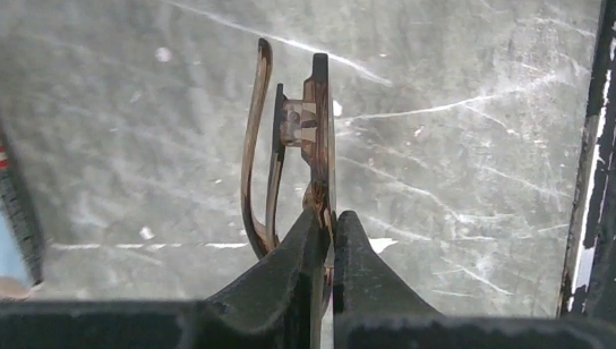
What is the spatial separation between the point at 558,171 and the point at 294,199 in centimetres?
15.1

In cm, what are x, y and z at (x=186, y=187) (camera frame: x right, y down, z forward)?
(-7.0, 0.7, 29.5)

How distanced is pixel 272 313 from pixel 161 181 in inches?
9.25

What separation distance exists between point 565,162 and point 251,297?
0.23m

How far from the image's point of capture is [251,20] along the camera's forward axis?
0.25 meters

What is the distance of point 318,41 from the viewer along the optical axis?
0.25m

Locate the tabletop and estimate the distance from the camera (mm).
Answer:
(101, 33), 263 mm

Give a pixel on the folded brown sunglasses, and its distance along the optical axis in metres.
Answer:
[317, 128], 0.116 metres

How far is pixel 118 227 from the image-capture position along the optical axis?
0.31 metres

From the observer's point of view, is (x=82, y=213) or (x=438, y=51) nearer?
(x=438, y=51)

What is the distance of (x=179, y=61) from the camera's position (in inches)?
10.40

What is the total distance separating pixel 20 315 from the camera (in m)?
0.04

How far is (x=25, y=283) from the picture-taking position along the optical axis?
0.31 m

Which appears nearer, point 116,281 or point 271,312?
point 271,312

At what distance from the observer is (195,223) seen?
305 mm

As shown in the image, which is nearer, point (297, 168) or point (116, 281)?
point (297, 168)

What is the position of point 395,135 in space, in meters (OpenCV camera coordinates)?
(0.049, -0.022, 0.266)

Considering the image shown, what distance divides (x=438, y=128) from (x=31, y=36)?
8.77 inches

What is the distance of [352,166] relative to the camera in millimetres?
276
